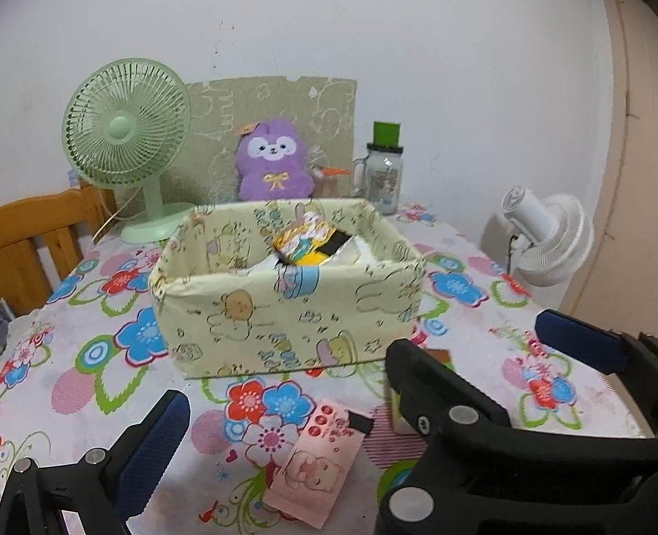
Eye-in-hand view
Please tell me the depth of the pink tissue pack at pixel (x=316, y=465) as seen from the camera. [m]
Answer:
0.157 metres
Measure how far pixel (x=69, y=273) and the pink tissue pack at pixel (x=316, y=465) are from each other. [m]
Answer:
0.795 metres
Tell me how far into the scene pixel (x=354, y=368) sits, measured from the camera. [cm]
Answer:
24.5 centimetres
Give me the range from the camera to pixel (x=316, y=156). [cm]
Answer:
65.1 centimetres
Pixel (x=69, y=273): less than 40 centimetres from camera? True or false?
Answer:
false
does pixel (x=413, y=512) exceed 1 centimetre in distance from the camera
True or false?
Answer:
true
